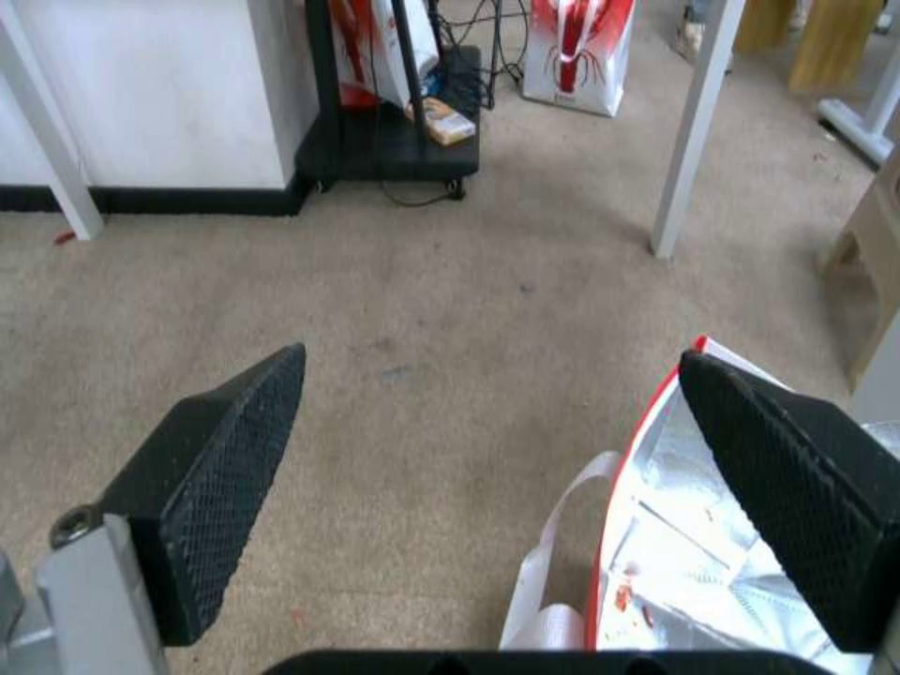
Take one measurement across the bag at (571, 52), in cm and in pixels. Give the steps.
True span ≈ 29.4 cm
Edges: (528, 47), (627, 59)
Apparent span = √((627 - 528)² + (59 - 47)²) = 100 px
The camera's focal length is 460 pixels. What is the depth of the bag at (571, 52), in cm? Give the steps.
Depth = focal length · true span / apparent span = 460 · 29.4 / 100 = 135.2 cm
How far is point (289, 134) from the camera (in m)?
0.991
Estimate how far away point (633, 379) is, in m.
0.712
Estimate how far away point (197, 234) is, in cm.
96.1
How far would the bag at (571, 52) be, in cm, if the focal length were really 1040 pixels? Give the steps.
Depth = focal length · true span / apparent span = 1040 · 29.4 / 100 = 305.8 cm
